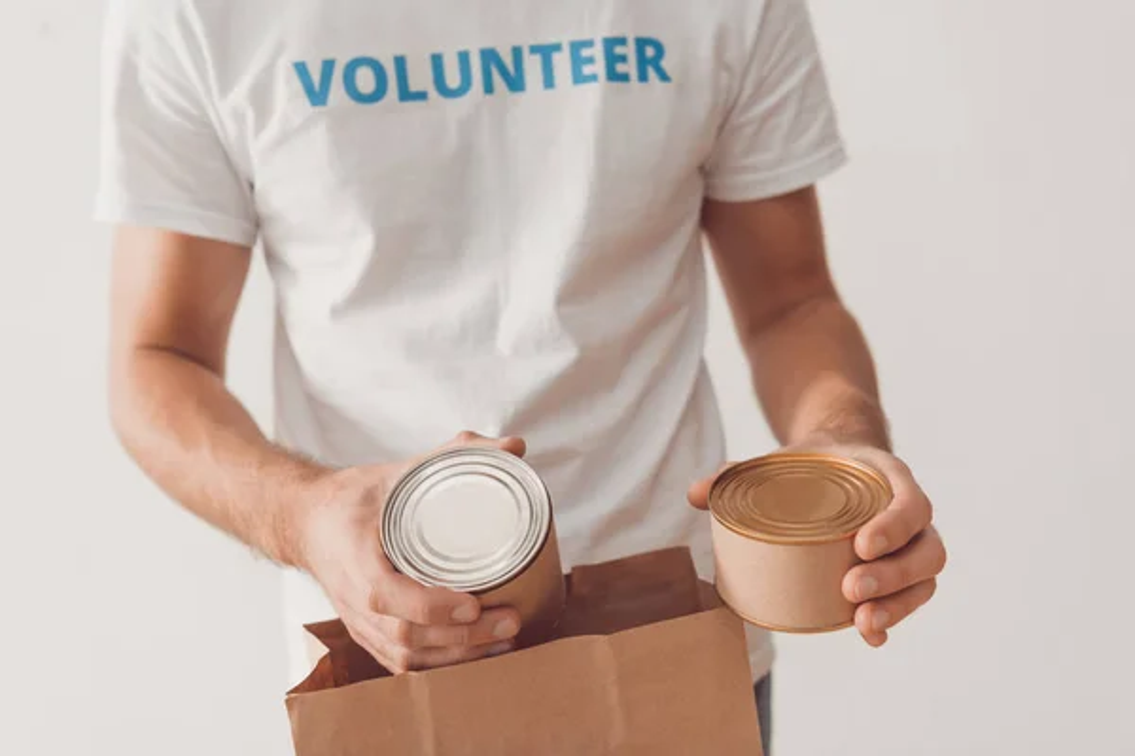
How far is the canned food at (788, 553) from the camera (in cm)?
61.5
